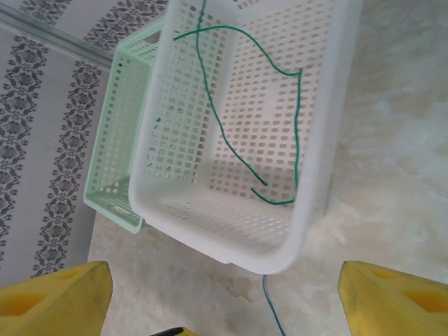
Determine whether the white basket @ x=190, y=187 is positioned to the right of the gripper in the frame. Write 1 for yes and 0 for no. 0
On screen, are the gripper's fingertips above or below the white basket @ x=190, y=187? below
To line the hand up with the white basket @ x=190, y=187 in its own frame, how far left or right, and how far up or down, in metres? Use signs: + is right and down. [-0.048, 0.122]
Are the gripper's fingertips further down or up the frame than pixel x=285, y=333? up
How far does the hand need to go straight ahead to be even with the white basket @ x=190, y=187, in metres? 0.281
